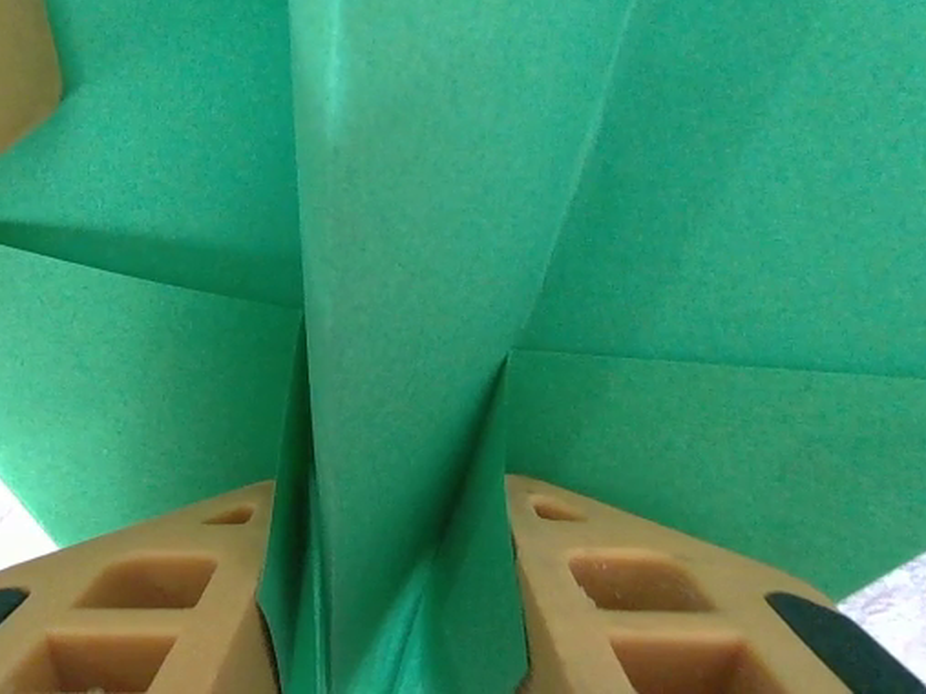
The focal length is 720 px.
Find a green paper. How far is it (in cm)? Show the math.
Pixel: (115, 397)
Opposite edges: (27, 506), (81, 267)
Apparent span = sqrt((81 - 27)^2 + (506 - 267)^2) = 245 px
Physical span ≈ 3.4 cm
Distance = focal length * physical span / apparent span = 720 * 3.4 / 245 = 10.0 cm
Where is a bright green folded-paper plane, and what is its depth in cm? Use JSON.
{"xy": [477, 150], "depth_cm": 7.2}
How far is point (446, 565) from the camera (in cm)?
9.3
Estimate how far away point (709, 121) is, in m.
0.081
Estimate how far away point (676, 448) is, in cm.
8.7
